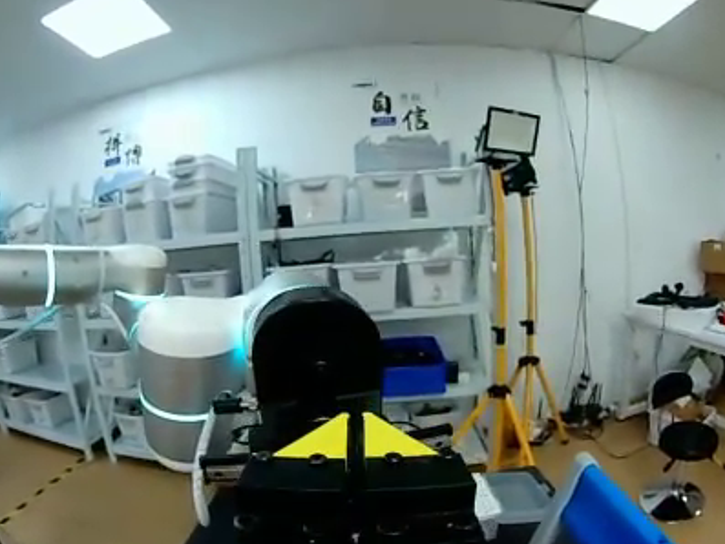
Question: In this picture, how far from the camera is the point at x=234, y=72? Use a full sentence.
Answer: The point at x=234, y=72 lies at roughly 7.6 ft from the camera.

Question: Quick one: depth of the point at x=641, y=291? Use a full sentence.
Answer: From where the picture was taken, the point at x=641, y=291 is about 7.6 ft away.

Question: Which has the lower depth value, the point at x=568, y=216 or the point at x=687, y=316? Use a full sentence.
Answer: In this photo, of the point at x=568, y=216 and the point at x=687, y=316, the one closer to the camera is the point at x=687, y=316.

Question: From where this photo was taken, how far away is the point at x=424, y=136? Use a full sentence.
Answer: The camera sees the point at x=424, y=136 at a depth of 7.5 ft.

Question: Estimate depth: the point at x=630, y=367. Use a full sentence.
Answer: Seen from the camera, the point at x=630, y=367 lies at a depth of 7.3 ft.

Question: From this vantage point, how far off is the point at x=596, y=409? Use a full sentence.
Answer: The range from the camera to the point at x=596, y=409 is 7.3 ft.

